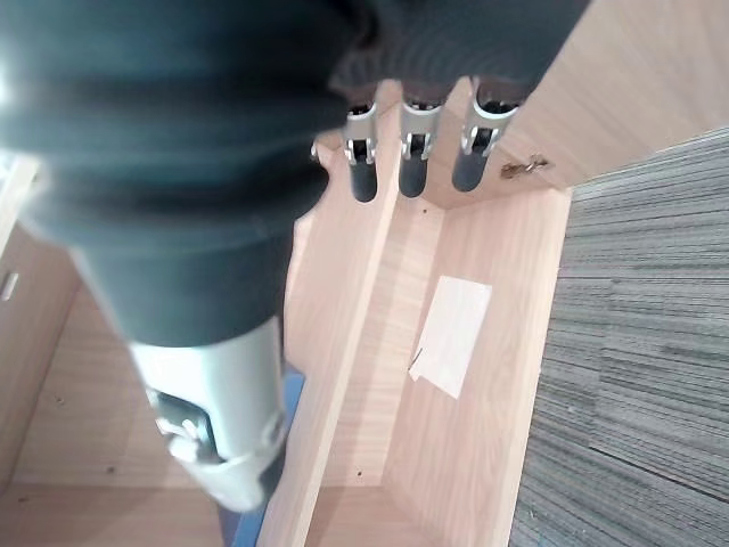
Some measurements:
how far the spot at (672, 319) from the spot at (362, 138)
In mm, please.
590 millimetres

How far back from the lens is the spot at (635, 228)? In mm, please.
588 millimetres

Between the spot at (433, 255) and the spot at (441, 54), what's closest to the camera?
the spot at (441, 54)

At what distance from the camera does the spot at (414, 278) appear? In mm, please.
747 millimetres

